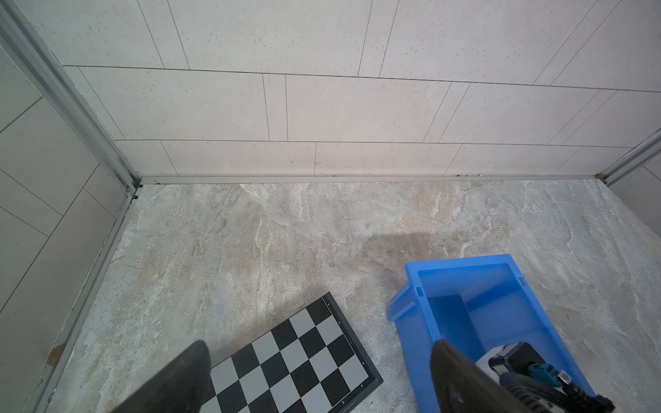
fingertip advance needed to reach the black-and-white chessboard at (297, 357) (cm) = 11.6
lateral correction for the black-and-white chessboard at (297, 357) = left
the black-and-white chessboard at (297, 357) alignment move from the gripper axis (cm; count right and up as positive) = [-3.3, -19.1]
